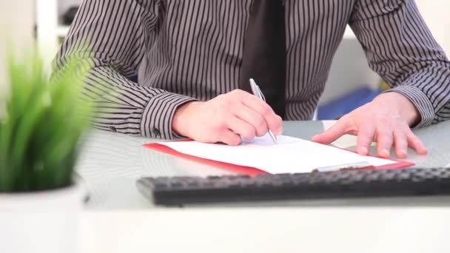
Q1. How far from the camera would you say the red folder is?
A1. 1.25 m.

Q2. Please tell me whether the document or the silver pen is farther from the camera.
A2. The silver pen.

